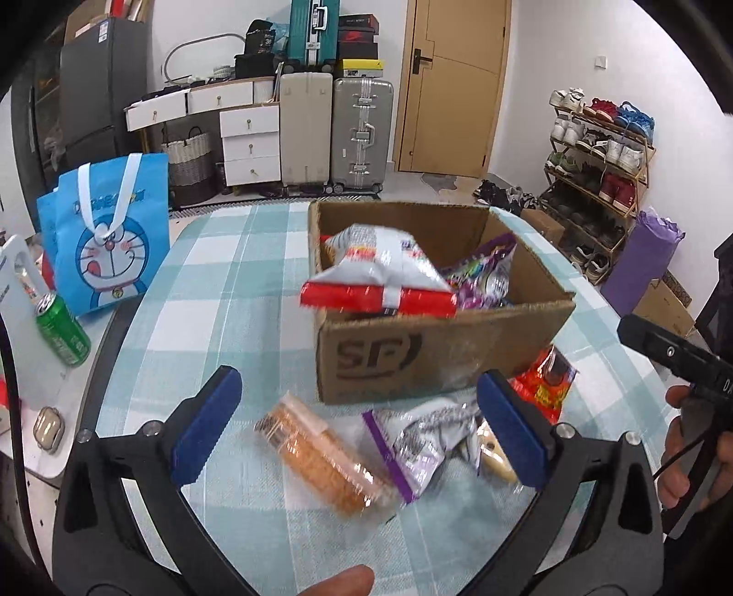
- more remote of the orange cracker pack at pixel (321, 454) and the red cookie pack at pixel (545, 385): red cookie pack
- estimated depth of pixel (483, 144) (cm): 222
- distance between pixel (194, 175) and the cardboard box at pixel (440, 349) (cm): 183
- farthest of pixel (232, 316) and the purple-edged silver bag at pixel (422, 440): pixel (232, 316)
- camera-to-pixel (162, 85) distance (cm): 125
